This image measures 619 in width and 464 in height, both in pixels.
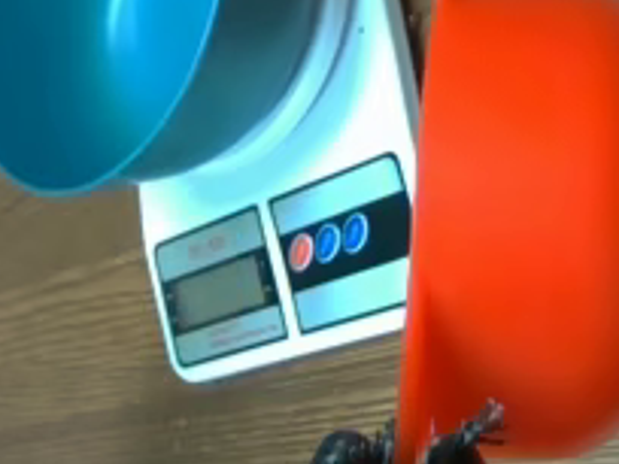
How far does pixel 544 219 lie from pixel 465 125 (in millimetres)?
13

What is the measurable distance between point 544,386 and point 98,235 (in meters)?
0.434

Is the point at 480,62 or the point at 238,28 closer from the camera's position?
the point at 480,62

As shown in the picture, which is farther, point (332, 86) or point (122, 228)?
point (122, 228)

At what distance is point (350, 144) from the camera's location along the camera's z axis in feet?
1.228

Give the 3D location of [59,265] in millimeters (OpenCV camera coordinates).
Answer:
(-129, 16, 537)

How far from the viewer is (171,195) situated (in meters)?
0.443

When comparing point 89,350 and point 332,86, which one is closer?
point 332,86

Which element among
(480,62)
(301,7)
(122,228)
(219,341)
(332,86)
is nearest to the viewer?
(480,62)

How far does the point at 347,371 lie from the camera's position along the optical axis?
40.0 centimetres

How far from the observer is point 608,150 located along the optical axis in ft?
0.326

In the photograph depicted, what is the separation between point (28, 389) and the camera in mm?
548

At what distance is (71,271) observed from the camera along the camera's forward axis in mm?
528

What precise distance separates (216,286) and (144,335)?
0.253 ft

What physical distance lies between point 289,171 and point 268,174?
11mm

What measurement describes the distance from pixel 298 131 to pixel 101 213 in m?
0.163

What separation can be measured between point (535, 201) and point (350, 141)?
277mm

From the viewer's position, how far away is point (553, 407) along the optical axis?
0.338 ft

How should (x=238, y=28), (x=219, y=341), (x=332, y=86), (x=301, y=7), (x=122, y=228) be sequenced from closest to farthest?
(x=238, y=28) → (x=301, y=7) → (x=332, y=86) → (x=219, y=341) → (x=122, y=228)

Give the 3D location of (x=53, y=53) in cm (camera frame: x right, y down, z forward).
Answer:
(-10.9, -7.8, 43.4)

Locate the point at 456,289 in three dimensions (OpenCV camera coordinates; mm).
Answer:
(15, 6, 100)

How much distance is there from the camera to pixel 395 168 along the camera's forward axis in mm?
361

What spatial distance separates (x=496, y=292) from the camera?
0.328 ft
